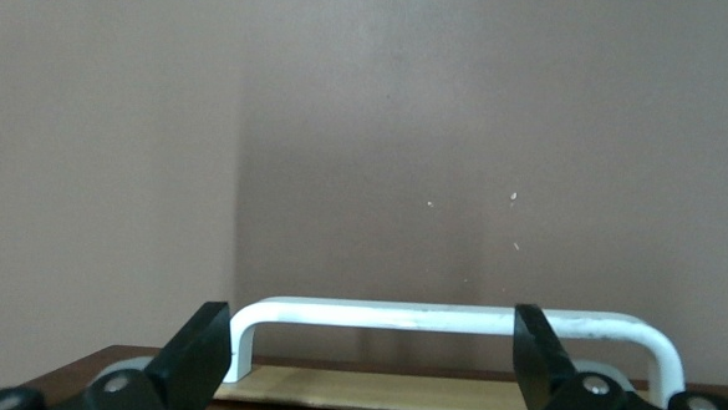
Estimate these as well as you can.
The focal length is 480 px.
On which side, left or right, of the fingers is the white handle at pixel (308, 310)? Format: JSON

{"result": "left"}

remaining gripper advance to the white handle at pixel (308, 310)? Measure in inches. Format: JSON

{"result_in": 0.8}

